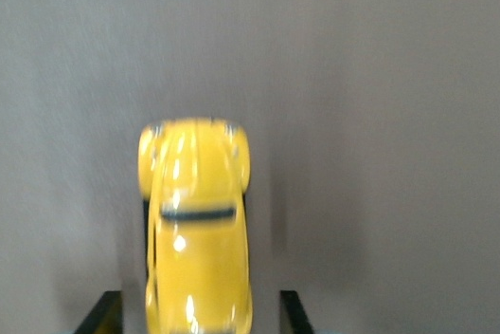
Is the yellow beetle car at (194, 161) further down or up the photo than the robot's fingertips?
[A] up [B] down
A
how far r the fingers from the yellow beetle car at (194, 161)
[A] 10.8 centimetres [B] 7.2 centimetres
B
